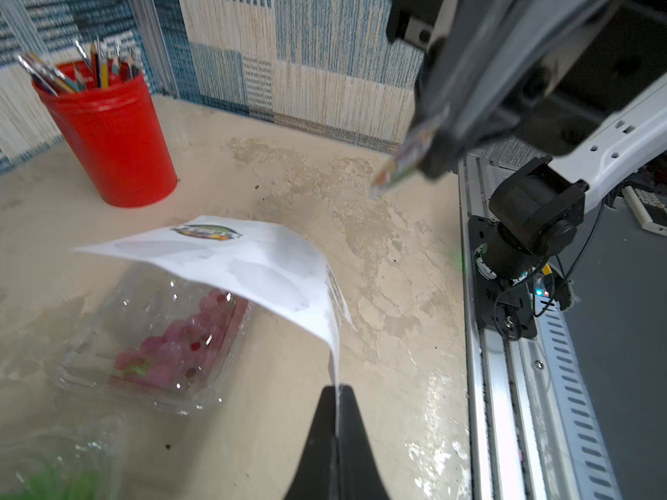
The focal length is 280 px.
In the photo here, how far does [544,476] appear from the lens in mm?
257

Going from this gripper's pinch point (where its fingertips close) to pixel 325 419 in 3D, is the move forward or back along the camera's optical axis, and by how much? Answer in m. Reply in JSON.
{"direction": "back", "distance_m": 0.018}

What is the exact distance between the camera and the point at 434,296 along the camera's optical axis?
37.0 cm

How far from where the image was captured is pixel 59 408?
0.259 metres

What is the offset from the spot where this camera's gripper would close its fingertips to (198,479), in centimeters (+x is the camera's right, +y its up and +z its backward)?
(-11.2, -12.7, -13.9)

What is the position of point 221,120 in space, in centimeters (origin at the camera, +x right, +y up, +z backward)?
(-24.5, 26.8, -61.7)

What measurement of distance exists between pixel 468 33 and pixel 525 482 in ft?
1.134

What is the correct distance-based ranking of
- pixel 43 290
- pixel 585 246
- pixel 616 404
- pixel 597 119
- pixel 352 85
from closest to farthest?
pixel 597 119
pixel 616 404
pixel 43 290
pixel 585 246
pixel 352 85

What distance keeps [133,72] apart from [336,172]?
1.040 ft

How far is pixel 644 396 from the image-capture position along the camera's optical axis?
12.13 inches

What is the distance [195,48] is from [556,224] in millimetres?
766

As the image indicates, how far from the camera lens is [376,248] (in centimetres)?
41.3

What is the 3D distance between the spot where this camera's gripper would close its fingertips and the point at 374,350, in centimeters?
23.1

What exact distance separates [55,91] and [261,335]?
348mm

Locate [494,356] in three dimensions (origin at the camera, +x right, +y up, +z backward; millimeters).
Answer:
(188, -116, -326)

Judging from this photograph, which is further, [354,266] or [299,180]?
[299,180]

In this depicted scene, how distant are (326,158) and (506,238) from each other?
34.9cm

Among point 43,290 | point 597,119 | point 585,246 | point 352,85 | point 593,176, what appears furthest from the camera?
point 352,85

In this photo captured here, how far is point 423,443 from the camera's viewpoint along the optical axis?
0.868 feet

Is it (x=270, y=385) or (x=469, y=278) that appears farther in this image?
(x=469, y=278)

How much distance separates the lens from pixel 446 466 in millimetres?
255

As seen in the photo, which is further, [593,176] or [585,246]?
[585,246]

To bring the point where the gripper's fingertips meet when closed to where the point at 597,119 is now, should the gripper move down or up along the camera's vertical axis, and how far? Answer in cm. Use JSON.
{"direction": "up", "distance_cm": 9.5}

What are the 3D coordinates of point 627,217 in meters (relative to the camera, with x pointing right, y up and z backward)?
(0.563, 0.058, -0.518)

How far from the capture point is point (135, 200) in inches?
16.35

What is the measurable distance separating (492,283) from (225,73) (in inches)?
27.42

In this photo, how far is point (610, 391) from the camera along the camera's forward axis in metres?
0.309
